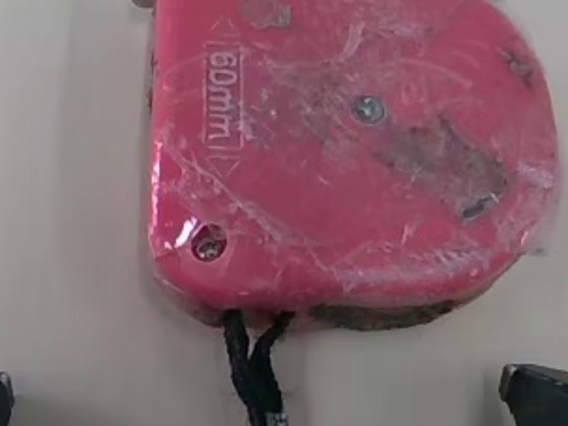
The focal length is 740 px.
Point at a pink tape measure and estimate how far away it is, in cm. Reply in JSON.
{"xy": [351, 136], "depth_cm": 10.1}
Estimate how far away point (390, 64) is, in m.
0.11
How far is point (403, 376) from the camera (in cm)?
10.9
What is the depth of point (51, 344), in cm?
10.9
